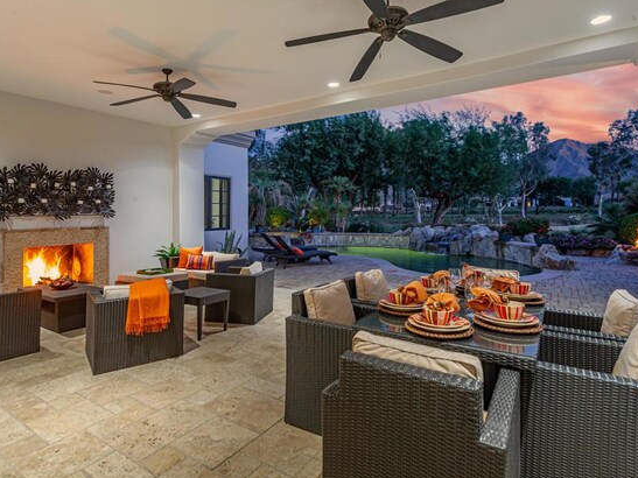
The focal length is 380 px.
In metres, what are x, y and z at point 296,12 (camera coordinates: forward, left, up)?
(3.42, 0.20, 2.02)

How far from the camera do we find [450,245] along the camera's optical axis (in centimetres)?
1460

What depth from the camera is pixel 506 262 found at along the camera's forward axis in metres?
12.8

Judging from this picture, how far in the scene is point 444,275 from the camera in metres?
3.08

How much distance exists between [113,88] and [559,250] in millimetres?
14013

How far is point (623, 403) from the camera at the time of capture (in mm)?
1536

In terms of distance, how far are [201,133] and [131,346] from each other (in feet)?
16.8

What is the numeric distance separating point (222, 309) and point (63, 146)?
13.4 ft

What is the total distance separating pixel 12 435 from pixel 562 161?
64.2ft

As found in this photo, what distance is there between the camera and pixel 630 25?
3619mm

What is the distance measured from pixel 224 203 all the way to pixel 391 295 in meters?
7.92

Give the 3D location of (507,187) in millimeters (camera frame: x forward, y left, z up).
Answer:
(16729, -8165, 2247)

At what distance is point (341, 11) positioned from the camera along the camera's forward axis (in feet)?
11.2

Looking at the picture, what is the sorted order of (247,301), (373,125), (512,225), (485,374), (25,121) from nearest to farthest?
(485,374)
(247,301)
(25,121)
(512,225)
(373,125)

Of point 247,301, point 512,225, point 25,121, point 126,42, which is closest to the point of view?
point 126,42

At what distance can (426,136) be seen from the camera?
17.4m

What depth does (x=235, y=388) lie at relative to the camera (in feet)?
10.1

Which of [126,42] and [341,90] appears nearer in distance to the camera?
[126,42]

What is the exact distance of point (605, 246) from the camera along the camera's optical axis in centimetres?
1277

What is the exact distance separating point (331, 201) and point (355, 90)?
13213 millimetres

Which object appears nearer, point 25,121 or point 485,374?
point 485,374

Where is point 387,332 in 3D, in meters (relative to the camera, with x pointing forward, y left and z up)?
(2.16, -0.38, -0.53)

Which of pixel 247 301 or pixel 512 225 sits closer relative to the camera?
pixel 247 301
